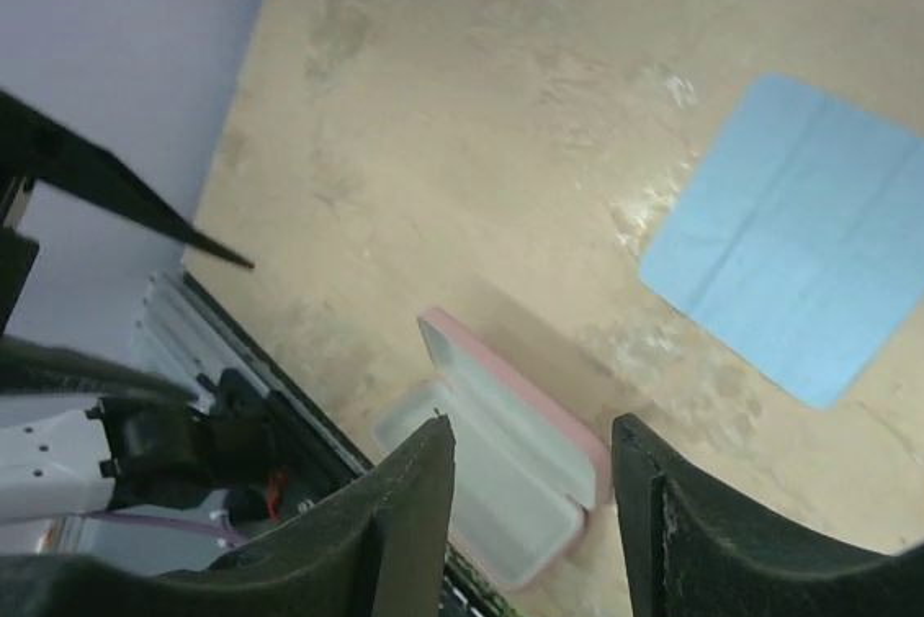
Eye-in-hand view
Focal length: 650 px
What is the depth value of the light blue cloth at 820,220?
Approx. 0.332 m.
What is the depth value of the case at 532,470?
Approx. 0.429 m.
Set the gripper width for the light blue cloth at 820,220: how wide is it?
Approx. 0.136 m.
